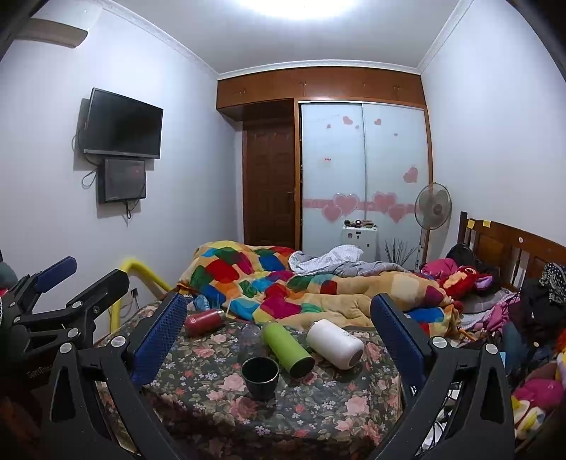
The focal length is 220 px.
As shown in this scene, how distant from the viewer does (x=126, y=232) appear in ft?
4.265

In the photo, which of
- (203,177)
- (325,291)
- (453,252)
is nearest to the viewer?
(325,291)

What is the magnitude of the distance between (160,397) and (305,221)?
2221 millimetres

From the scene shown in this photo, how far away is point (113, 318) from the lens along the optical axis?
3.555 feet

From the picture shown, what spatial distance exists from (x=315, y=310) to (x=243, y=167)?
265.6 cm

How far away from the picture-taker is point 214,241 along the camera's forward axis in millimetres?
2611

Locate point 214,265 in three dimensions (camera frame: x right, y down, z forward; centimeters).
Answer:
(-31.1, 15.9, 106.9)

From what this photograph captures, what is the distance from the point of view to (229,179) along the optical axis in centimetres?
292.1

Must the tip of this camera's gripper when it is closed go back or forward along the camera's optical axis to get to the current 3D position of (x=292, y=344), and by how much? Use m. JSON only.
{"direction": "forward", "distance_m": 0.334}

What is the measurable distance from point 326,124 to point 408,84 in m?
1.178

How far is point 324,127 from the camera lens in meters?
2.155

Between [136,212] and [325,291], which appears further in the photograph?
[136,212]

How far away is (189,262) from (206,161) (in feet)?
3.760

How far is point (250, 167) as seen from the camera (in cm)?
306.0

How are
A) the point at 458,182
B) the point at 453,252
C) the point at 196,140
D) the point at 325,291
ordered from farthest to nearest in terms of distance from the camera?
the point at 196,140 → the point at 458,182 → the point at 453,252 → the point at 325,291

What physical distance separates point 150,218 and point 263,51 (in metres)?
2.027

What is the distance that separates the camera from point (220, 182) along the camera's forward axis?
105.86 inches

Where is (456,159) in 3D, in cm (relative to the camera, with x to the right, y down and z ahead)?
(157.3, -64.9, 134.4)

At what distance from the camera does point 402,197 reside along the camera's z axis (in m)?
2.061

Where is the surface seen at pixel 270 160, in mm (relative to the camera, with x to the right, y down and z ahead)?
(-86, -1039, 2964)

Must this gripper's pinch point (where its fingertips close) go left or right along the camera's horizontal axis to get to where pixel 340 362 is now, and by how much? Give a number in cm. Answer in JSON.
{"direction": "right", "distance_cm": 14.0}

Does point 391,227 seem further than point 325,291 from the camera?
Yes

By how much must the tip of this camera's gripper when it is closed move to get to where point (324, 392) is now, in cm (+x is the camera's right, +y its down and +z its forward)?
(10.3, 30.1, 23.9)

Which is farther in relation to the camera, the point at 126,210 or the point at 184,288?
the point at 126,210

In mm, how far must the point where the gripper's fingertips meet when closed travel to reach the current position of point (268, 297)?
882

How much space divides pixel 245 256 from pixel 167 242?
37.01 inches

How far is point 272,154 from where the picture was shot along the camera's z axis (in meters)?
2.942
